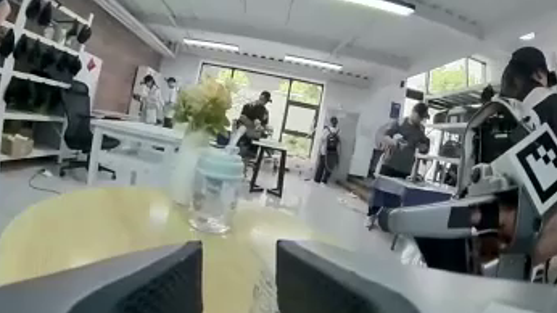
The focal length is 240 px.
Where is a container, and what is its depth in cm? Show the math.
Position in the image: (218, 170)
Endpoints: (194, 187), (237, 193)
Size in the image = √((237 - 194)² + (193 - 187)²) = 43 px
Physical size ≈ 8.0 cm
Distance = focal length · physical size / size in the image = 240 · 8.0 / 43 = 44.7 cm
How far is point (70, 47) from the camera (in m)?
2.513
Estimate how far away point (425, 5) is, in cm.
255.5
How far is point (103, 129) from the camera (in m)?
1.382
